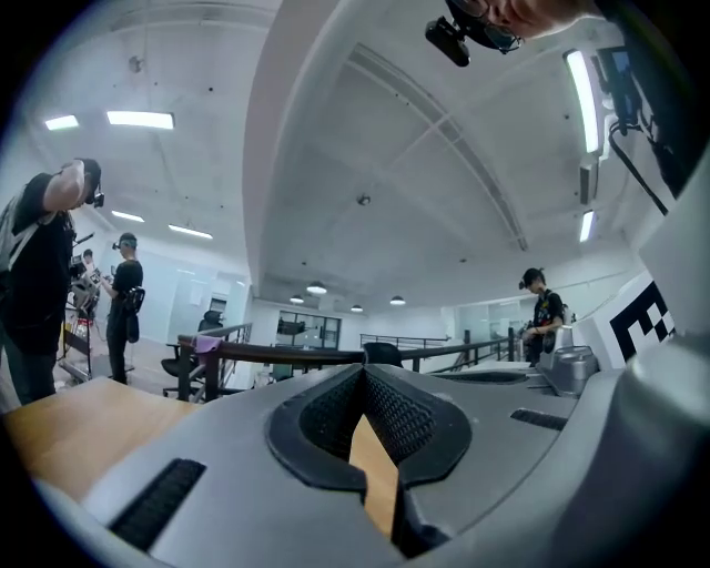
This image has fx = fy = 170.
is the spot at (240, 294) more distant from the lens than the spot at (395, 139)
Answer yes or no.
yes

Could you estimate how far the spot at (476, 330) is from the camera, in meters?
around 4.87 metres

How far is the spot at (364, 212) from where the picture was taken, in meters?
around 3.06 metres

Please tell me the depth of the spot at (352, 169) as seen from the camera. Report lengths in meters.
around 2.26 metres

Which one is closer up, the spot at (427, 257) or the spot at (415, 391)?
the spot at (415, 391)

